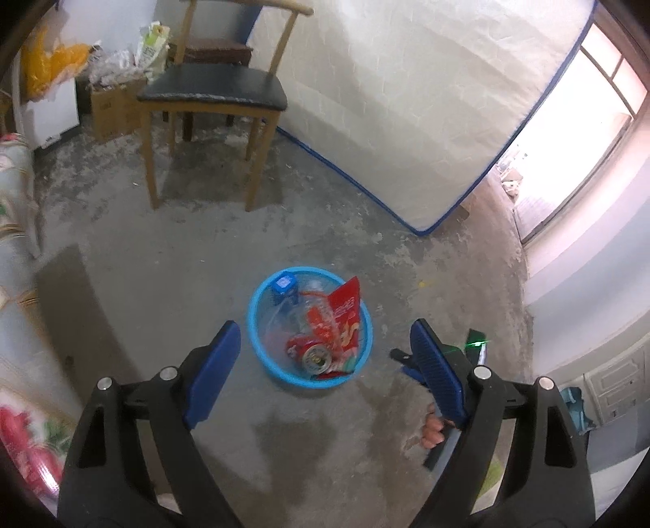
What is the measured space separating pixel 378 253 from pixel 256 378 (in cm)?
64.3

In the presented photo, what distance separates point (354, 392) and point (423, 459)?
0.344 metres

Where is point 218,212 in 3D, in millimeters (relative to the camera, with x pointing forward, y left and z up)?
(784, 366, 158)

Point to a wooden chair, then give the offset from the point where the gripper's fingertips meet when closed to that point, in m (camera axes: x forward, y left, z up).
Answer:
(211,94), offset (0.334, 0.278, 0.436)

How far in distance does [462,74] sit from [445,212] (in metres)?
0.622

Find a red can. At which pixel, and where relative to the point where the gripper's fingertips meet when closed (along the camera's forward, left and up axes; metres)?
[315,356], offset (0.300, 0.019, -0.143)

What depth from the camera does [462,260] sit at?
1201 millimetres

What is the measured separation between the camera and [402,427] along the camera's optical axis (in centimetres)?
59.0

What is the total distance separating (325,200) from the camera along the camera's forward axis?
1.024m

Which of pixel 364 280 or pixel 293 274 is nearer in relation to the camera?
pixel 293 274

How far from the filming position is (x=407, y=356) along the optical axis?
1.117 feet

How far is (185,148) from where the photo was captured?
2.941 ft

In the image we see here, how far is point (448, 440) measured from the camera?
0.773ft

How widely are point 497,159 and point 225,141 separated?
1.206m

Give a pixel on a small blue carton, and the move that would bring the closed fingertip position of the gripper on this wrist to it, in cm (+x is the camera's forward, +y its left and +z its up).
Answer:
(283,286), offset (33.7, 8.0, -1.8)

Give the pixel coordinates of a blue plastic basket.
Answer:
(260, 337)

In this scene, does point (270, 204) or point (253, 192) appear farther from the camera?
point (270, 204)

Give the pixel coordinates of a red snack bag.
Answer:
[345, 309]

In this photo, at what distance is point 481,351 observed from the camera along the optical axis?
300 millimetres

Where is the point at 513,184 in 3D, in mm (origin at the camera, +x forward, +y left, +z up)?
(2946, -2903, 1161)

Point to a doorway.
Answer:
[589,142]

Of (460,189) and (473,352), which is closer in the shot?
(473,352)

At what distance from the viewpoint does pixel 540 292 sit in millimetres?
1221
